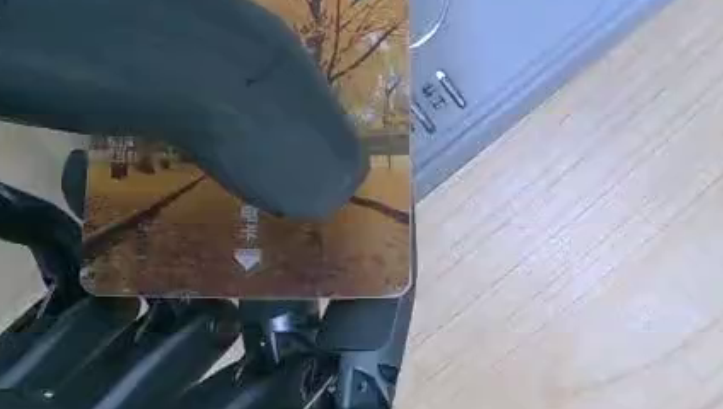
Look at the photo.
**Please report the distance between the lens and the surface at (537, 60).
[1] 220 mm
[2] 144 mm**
[2] 144 mm

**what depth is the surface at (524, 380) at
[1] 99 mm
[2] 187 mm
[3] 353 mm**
[2] 187 mm

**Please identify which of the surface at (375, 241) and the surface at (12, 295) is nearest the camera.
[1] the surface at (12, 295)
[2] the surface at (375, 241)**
[2] the surface at (375, 241)

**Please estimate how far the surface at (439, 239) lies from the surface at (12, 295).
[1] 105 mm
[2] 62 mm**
[1] 105 mm

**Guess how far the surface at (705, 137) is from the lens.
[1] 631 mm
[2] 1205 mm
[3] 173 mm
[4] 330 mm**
[3] 173 mm

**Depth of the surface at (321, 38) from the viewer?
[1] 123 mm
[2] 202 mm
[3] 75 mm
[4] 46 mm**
[1] 123 mm

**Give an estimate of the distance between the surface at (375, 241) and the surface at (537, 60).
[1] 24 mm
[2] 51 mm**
[2] 51 mm

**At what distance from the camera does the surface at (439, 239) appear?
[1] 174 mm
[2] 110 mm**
[1] 174 mm

